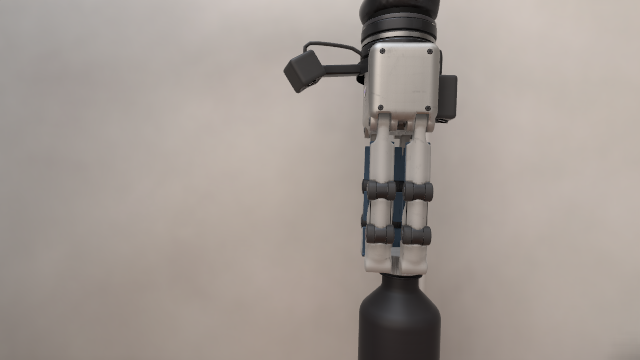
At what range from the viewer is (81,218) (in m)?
0.462

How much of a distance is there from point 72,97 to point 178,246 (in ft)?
0.768

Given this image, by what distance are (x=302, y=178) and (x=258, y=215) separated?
72 mm

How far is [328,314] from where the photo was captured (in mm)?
447

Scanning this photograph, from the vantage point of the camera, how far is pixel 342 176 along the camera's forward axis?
0.442 metres

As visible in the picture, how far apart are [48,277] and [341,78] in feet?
1.494

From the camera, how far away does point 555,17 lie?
0.423 m

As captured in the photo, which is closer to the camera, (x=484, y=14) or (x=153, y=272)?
(x=484, y=14)

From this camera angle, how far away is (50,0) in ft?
1.500

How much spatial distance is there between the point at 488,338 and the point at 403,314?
0.221 meters

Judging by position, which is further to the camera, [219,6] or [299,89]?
[219,6]

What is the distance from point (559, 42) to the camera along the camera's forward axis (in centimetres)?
42.4

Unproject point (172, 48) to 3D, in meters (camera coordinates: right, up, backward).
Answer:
(-0.185, 0.165, -0.450)

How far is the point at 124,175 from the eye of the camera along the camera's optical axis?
457mm

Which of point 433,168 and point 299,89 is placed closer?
point 299,89

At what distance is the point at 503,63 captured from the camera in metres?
0.428

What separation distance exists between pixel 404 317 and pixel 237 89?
1.059ft

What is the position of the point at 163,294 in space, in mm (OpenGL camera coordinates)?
(-200, -146, -458)

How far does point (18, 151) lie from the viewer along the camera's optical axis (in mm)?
464

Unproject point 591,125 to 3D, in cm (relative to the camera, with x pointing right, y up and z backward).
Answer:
(32.1, 6.4, -42.4)

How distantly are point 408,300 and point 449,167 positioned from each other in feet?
0.653
